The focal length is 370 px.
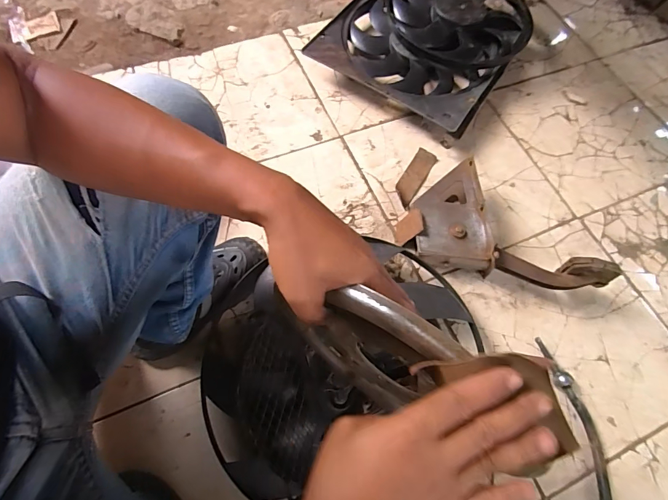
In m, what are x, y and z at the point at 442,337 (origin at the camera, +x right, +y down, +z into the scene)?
(0.075, 0.060, 0.258)

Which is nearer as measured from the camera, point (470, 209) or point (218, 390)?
point (218, 390)

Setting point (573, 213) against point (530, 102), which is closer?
point (573, 213)

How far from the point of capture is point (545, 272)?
0.685m

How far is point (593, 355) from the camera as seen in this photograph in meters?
0.696

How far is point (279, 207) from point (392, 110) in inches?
29.78

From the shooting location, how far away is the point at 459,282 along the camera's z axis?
754 millimetres

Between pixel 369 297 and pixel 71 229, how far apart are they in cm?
27.5

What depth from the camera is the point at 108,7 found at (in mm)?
954

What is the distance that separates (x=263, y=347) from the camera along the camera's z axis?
55.7 centimetres

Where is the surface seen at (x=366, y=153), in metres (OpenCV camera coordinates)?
(0.075, -0.226, 0.874)

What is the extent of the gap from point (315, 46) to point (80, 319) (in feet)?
2.618

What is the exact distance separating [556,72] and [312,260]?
105.0cm

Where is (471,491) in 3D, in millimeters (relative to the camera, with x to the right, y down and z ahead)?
(88, 154, 239)

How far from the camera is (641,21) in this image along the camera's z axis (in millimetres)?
1059

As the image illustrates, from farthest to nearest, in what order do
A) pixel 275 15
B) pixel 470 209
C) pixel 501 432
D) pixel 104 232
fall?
pixel 275 15
pixel 470 209
pixel 104 232
pixel 501 432

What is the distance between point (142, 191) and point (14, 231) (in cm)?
14.0

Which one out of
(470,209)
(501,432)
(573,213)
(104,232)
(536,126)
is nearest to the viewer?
(501,432)

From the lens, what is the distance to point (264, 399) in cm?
54.1

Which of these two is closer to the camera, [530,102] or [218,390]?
[218,390]

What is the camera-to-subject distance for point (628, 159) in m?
0.881

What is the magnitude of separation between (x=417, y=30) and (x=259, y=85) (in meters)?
0.410

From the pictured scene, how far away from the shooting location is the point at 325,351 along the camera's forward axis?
1.686ft
